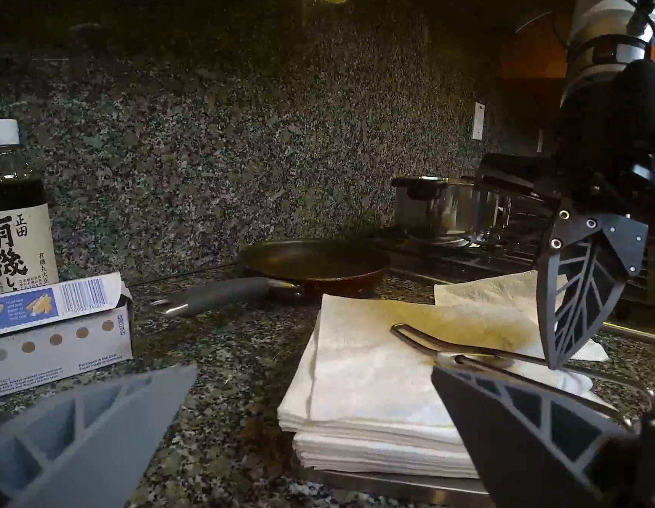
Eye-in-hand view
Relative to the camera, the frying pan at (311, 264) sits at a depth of 54.5 cm.
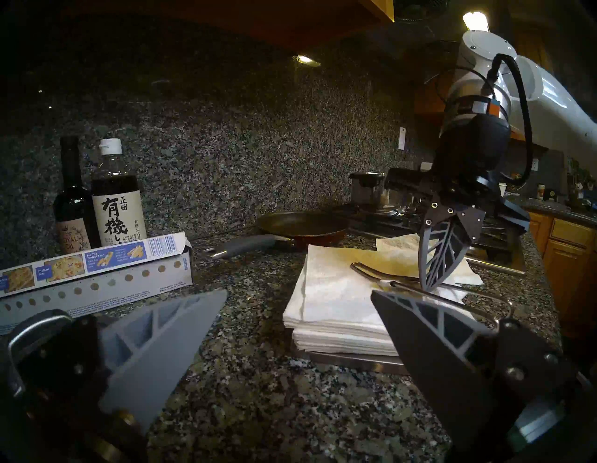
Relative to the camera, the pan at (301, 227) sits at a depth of 53.8 cm.
